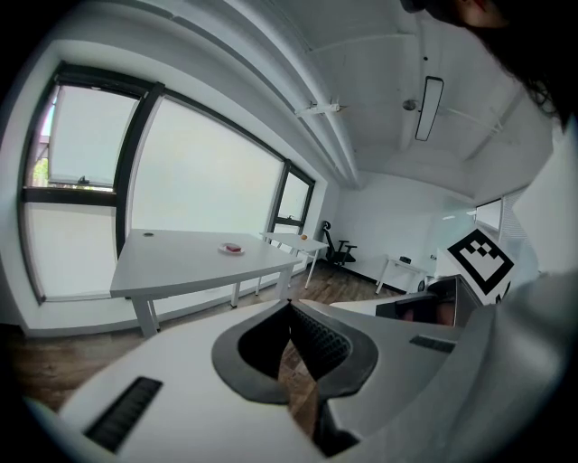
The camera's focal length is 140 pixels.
Q: closest to cam between the surface at (323, 108) and the surface at (326, 321)? Answer in JSON.
A: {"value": "surface at (326, 321)"}
Q: closest to cam between the surface at (317, 347) and the surface at (228, 352)? Answer in JSON.
A: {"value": "surface at (228, 352)"}
Q: i need the depth for the surface at (321, 345)
Report lengths in inches. Answer in JSON.
A: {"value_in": 2.7}
Q: Tell me the distance from the camera to the surface at (348, 316). Report lengths in inches. Answer in JSON.
A: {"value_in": 2.9}
Q: Quick one: depth of the surface at (361, 335) in inches? Answer in JSON.
A: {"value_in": 2.1}
